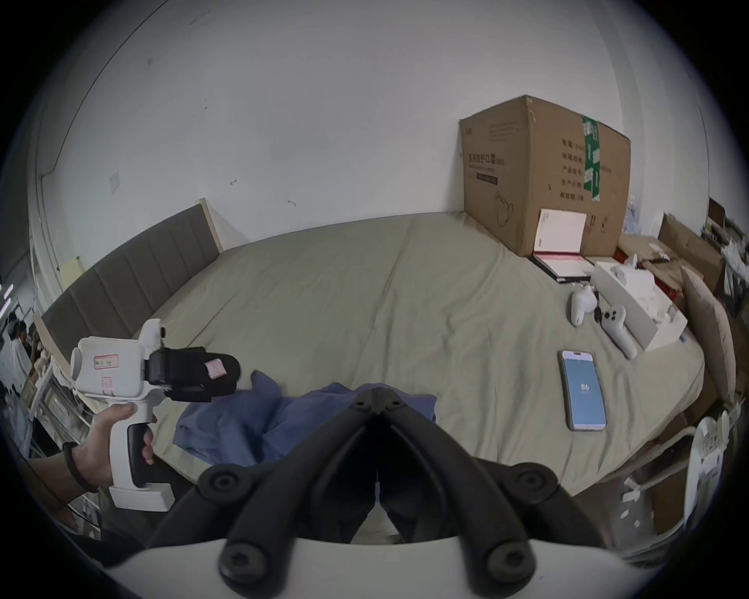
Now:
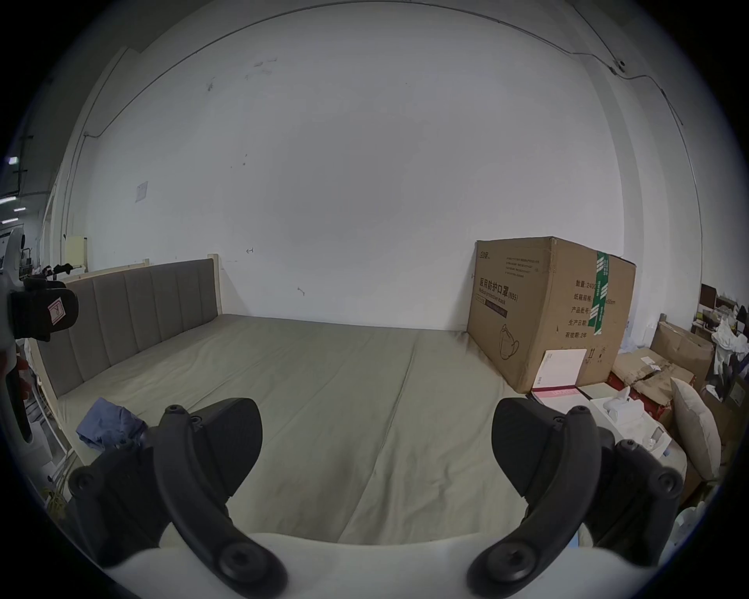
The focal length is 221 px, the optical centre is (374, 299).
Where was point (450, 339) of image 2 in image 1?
[447, 218]
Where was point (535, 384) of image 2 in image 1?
[536, 246]
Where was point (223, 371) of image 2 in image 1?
[230, 289]
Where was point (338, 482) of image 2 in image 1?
[340, 344]
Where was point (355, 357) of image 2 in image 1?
[352, 243]
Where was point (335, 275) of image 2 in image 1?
[320, 178]
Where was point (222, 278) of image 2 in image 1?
[214, 217]
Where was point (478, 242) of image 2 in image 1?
[460, 121]
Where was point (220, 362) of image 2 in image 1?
[227, 284]
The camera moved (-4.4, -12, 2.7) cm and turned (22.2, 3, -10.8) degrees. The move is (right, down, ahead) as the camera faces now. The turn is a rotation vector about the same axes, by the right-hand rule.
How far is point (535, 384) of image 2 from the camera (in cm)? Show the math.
Same point in image 1: (536, 246)
Lens distortion: too large to triangulate
Depth by eye ~ 56.4 cm
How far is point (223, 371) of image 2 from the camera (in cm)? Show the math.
Same point in image 1: (230, 289)
Lens distortion: too large to triangulate
Depth by eye ~ 60.6 cm
